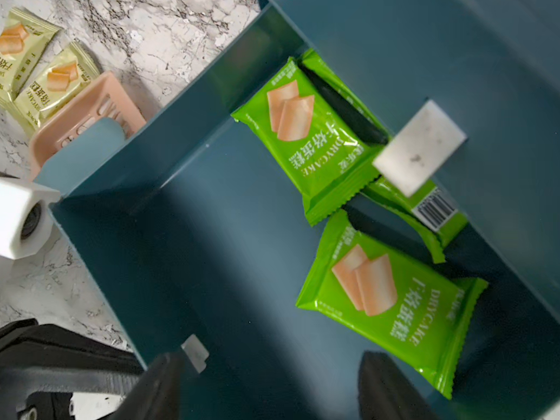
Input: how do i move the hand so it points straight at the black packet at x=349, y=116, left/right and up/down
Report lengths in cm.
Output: Right: 5.0 cm; up: 2.1 cm
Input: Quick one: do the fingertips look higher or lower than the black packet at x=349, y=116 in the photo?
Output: Lower
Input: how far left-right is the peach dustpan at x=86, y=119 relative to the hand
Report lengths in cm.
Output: Left: 16.1 cm
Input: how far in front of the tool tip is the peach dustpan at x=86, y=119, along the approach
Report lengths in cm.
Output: Approx. 25.1 cm
